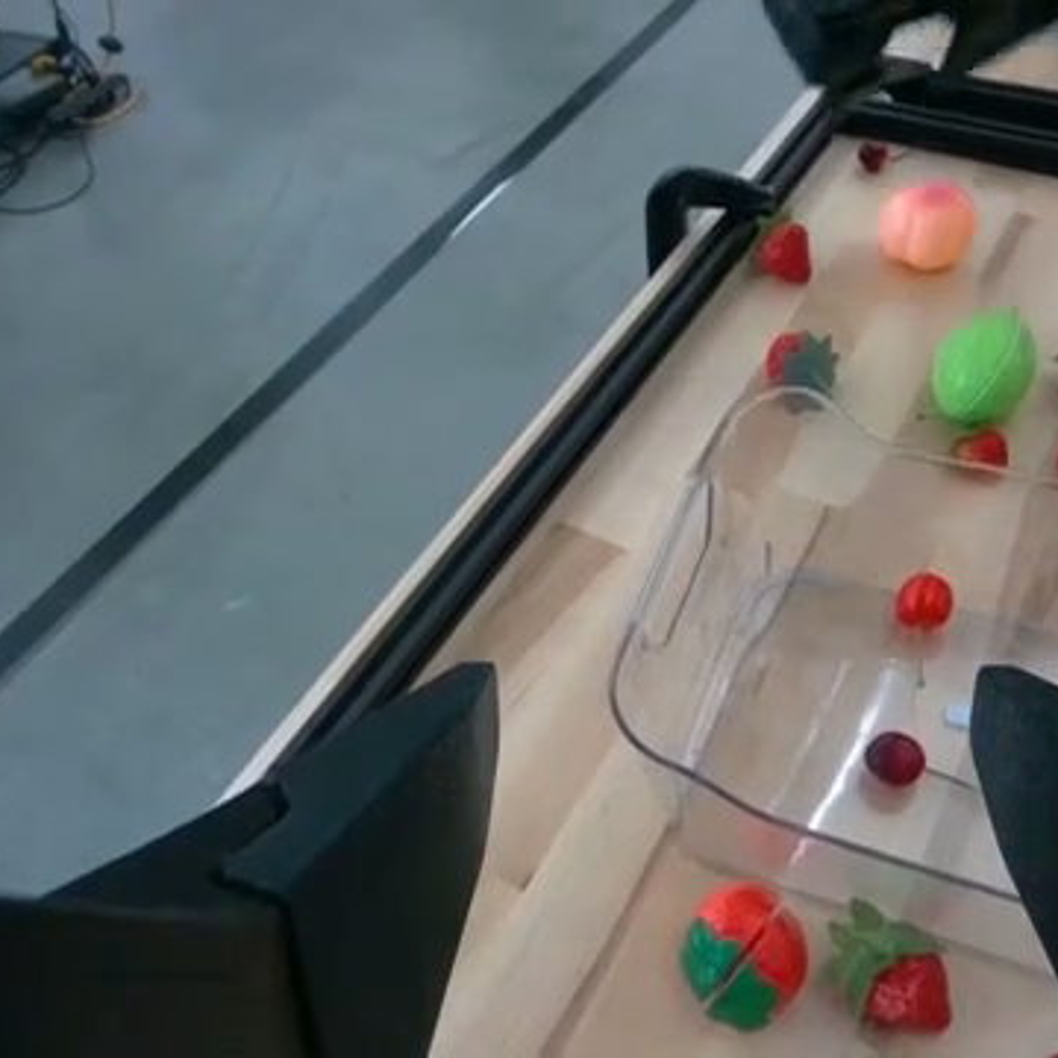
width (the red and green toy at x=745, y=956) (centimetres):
4.2
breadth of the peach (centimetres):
5.4
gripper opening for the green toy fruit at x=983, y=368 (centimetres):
5.0
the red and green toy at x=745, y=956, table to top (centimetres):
3.6
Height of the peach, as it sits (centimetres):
4.2
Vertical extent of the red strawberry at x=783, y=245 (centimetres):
2.7
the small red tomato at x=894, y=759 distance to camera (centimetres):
37.5
